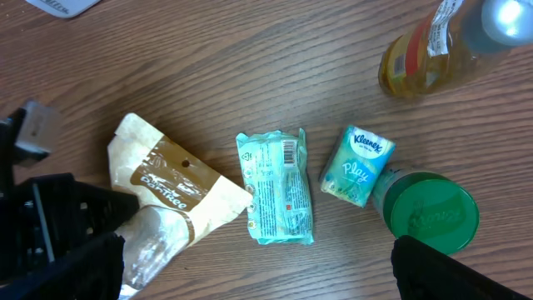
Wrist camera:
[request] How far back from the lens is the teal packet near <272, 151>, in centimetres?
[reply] 29.3
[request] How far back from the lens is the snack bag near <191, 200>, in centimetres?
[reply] 29.2
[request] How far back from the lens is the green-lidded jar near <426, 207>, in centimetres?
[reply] 21.4
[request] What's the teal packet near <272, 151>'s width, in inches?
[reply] 2.6
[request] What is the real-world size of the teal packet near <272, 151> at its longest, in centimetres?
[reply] 12.2
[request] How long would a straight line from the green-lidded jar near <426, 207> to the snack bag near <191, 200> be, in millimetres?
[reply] 222
